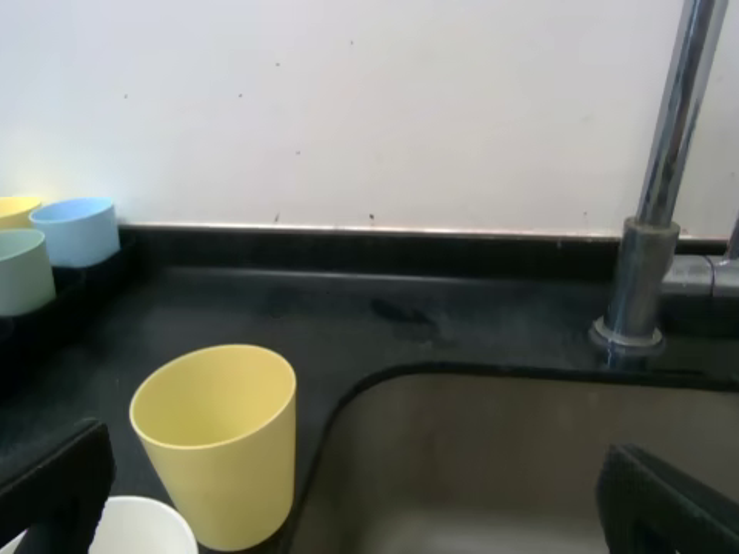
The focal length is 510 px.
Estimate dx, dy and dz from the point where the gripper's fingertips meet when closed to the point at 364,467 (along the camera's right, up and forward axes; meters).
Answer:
(-0.001, -0.082, 0.212)

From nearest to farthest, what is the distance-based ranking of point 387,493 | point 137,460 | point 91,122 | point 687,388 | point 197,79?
point 387,493 → point 137,460 → point 687,388 → point 197,79 → point 91,122

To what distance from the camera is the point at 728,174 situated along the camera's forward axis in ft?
1.458

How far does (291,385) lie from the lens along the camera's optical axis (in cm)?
24.5

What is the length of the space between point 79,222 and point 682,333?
0.542 meters

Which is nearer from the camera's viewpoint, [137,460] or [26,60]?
[137,460]

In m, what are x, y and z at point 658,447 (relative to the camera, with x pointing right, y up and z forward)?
(0.183, -0.108, 0.322)

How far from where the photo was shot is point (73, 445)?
0.086 m

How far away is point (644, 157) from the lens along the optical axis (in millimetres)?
448

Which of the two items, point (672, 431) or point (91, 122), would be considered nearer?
point (672, 431)

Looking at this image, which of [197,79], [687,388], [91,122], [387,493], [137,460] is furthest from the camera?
[91,122]

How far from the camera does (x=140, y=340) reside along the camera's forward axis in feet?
1.426

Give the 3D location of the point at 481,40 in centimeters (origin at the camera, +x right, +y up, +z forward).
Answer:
(9.3, 19.7, 42.4)

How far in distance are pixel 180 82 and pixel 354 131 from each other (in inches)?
6.79

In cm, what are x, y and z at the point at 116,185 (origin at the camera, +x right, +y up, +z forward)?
(-27.3, 9.9, 53.4)

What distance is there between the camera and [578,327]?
434mm

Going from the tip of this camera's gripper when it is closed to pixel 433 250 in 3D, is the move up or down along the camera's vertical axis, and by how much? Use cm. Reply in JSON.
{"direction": "up", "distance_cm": 6.2}

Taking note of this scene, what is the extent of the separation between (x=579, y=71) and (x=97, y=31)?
434 mm

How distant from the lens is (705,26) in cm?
31.9

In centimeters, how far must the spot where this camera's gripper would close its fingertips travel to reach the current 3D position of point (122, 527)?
13.0

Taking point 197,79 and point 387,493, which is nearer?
point 387,493

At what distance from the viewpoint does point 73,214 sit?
509mm

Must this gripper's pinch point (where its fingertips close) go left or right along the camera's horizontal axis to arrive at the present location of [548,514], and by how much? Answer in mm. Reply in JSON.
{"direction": "right", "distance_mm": 101}

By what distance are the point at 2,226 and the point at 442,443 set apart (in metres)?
0.464

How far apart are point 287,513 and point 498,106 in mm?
365

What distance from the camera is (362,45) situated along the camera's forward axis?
1.438 ft

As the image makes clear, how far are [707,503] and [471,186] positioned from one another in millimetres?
427
